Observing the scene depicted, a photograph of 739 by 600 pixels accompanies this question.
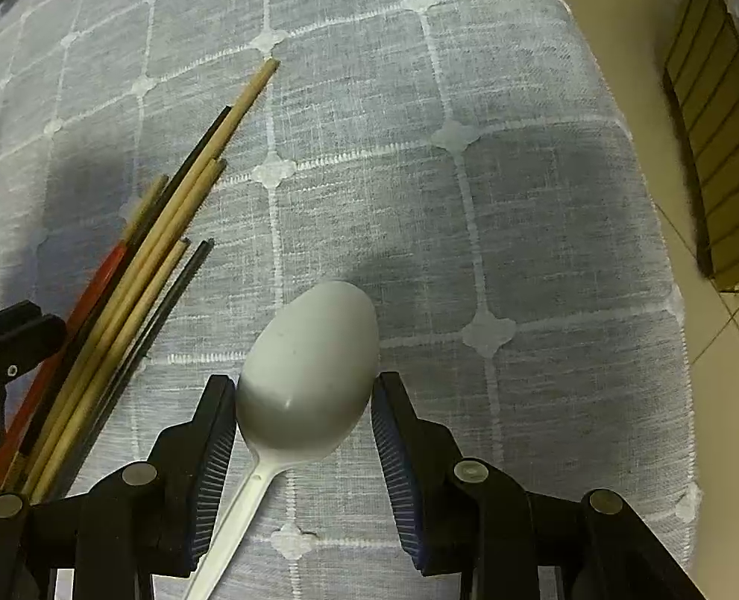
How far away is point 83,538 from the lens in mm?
54

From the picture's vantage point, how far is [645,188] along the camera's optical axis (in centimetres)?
14.2

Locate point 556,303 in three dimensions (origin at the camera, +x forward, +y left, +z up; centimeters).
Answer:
(14.2, -6.1, -0.2)

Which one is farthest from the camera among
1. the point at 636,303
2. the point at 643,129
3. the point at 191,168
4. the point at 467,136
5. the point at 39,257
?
the point at 643,129

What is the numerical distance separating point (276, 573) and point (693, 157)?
1.678 ft

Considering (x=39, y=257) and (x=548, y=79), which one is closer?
(x=548, y=79)

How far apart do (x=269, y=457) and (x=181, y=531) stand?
0.163 ft

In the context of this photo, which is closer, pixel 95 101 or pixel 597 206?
pixel 597 206

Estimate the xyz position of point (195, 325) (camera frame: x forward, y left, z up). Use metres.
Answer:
(0.171, 0.068, -0.011)

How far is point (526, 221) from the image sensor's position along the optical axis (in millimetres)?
147

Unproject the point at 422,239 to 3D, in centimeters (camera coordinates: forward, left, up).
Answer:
(15.5, -1.8, 2.0)

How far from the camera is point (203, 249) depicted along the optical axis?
174mm

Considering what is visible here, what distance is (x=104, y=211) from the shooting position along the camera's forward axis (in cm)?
19.1

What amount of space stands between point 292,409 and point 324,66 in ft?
0.46

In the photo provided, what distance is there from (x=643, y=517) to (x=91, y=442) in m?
0.23

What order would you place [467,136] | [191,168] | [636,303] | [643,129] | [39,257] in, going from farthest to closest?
1. [643,129]
2. [39,257]
3. [191,168]
4. [467,136]
5. [636,303]

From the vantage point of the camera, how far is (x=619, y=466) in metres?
0.13

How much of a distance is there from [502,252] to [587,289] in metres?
0.03

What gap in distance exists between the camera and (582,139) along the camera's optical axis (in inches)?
5.76

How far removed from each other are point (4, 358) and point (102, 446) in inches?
2.47

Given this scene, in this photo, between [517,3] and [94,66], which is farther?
[94,66]

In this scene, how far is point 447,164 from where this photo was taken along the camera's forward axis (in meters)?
0.16

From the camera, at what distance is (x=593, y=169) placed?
0.474ft
